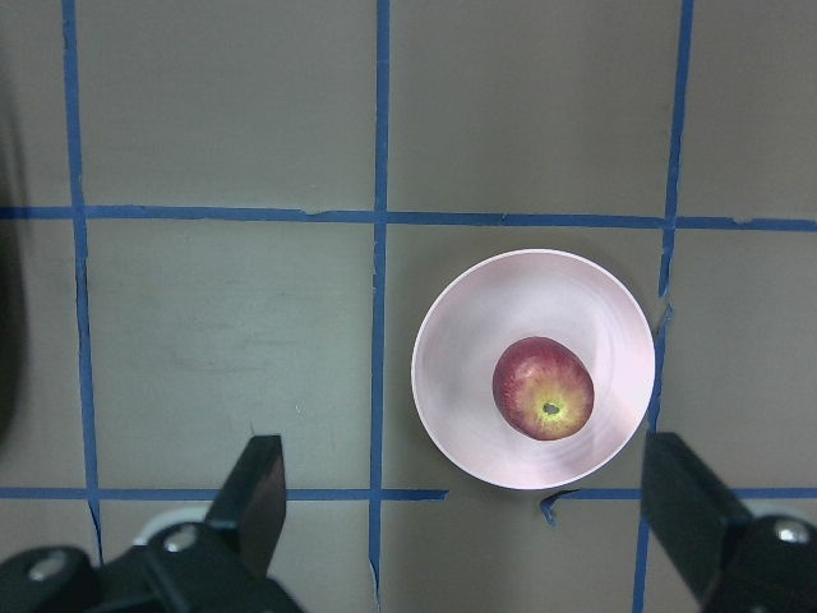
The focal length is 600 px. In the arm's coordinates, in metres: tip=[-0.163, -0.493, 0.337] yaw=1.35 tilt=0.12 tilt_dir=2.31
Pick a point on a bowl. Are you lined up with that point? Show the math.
Bowl: at (529, 293)
Going straight down, the gripper lands at: (415, 306)
Error right in the picture ≈ 0.092 m
Error up in the picture ≈ 0.010 m
Picture right, in the arm's axes = (cos(yaw), sin(yaw)) = (cos(1.35), sin(1.35)) = (0.219, 0.976)
Picture up, in the arm's axes = (-sin(yaw), cos(yaw)) = (-0.976, 0.219)
Move = error right · picture right + error up · picture up = 0.092 · (0.219, 0.976) + 0.010 · (-0.976, 0.219) = (0.010, 0.092) m
Goal = tip + move = (-0.163, -0.493) + (0.010, 0.092) = (-0.153, -0.401) m
Length of the move = √(0.010² + 0.092²) = 0.093 m
Lined up (within 0.02 m)? 0.093 ≥ 0.02, so no
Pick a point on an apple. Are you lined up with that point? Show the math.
Apple: at (543, 383)
Going straight down, the gripper lands at: (415, 306)
Error right in the picture ≈ 0.087 m
Error up in the picture ≈ -0.048 m
Picture right, in the arm's axes = (cos(yaw), sin(yaw)) = (cos(1.35), sin(1.35)) = (0.219, 0.976)
Picture up, in the arm's axes = (-sin(yaw), cos(yaw)) = (-0.976, 0.219)
Move = error right · picture right + error up · picture up = 0.087 · (0.219, 0.976) + (-0.048) · (-0.976, 0.219) = (0.066, 0.074) m
Goal = tip + move = (-0.163, -0.493) + (0.066, 0.074) = (-0.097, -0.419) m
Length of the move = √(0.066² + 0.074²) = 0.099 m
Lined up (within 0.02 m)? 0.099 ≥ 0.02, so no
